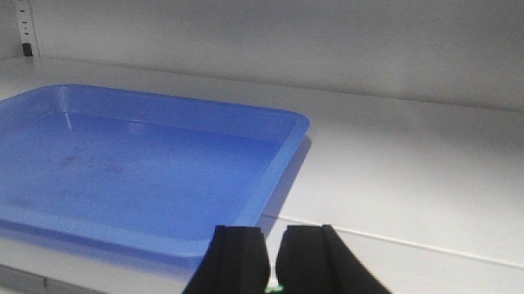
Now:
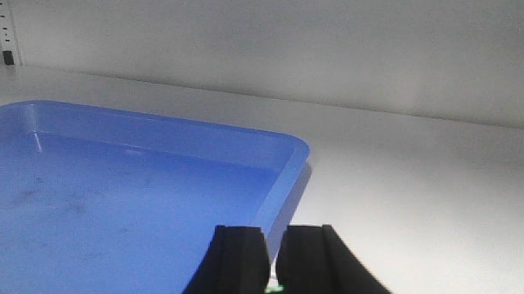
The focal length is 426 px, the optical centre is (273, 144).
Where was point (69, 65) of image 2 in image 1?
[85, 57]
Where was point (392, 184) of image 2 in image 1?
[379, 152]
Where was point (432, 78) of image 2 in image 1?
[416, 64]
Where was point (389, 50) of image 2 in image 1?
[378, 40]
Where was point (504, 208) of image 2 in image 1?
[472, 169]
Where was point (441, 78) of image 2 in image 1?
[424, 65]
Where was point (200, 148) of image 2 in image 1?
[213, 124]
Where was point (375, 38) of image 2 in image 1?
[365, 29]
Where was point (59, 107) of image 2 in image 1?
[87, 90]
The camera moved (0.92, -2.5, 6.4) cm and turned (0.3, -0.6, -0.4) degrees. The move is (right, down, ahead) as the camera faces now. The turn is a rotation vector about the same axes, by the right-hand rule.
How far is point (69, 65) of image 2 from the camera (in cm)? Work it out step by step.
Match in image 1: (85, 57)
Lens distortion: small
With the camera's turn undone = (85, 57) rotated by (-0.3, 0.6, 0.4) degrees = (91, 58)
Disparity in x = 91 − 69 = 22 px
Pixels from centre = 91 − 273 = -182 px
Depth = (focal length × move right − pixels from centre × move ahead) ÷ disparity = (426 × 0.92 − (-182) × 6.4) ÷ 22 = (391.92 − (-1164.8)) ÷ 22 = 1556.72 ÷ 22 = 70.8 cm
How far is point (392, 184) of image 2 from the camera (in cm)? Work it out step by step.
Match in image 1: (379, 152)
Lens distortion: small
With the camera's turn undone = (379, 152) rotated by (-0.3, 0.6, 0.4) degrees = (384, 155)
Disparity in y = 155 − 184 = -29 px
Pixels from centre = 155 − 144 = 11 px
Depth = (focal length × move down − pixels from centre × move ahead) ÷ disparity = (426 × (-2.5) − 11 × 6.4) ÷ (-29) = (-1065 − 70.4) ÷ (-29) = -1135.4 ÷ (-29) = 39.2 cm
